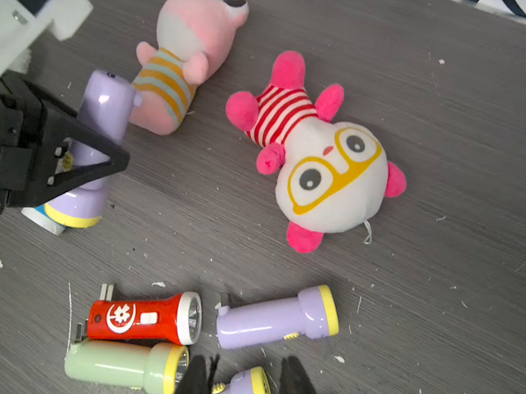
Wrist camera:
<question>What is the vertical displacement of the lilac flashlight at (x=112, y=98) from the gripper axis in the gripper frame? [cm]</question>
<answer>up 3.8cm</answer>
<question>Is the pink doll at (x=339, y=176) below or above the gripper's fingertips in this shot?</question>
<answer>above</answer>
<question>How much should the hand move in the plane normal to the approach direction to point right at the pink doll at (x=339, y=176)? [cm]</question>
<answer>right 8.1cm, then down 3.7cm</answer>
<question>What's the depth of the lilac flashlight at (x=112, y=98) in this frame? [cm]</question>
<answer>24.6cm</answer>
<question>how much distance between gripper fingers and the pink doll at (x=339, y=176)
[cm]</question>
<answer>23.4cm</answer>
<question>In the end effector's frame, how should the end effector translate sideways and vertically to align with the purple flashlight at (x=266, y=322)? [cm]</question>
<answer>right 1.2cm, then down 15.9cm</answer>
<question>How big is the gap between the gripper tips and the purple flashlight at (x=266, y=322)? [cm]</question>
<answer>22.7cm</answer>
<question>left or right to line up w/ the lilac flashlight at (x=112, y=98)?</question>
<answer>left</answer>
